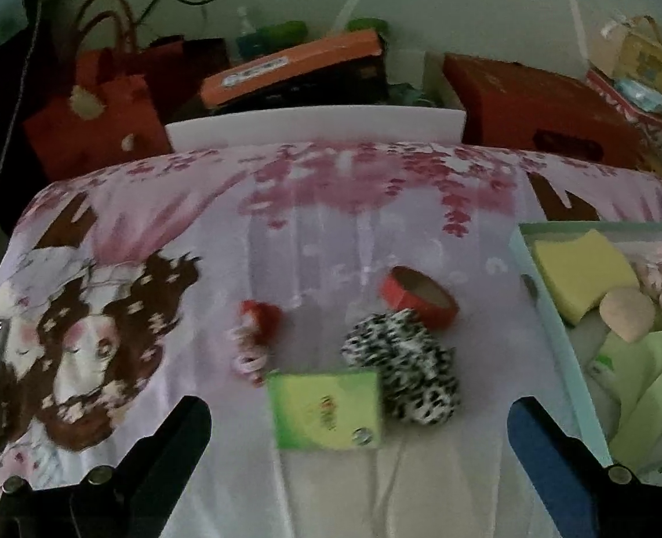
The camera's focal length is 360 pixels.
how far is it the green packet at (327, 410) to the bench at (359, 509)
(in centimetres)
6.4 cm
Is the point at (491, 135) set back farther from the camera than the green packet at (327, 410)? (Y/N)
Y
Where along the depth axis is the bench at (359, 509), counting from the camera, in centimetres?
17.2 cm
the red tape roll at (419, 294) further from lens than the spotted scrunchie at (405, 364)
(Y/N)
Y
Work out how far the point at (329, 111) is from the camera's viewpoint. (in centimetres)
42.0 cm
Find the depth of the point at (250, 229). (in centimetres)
32.6 cm
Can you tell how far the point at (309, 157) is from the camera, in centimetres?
40.0 cm
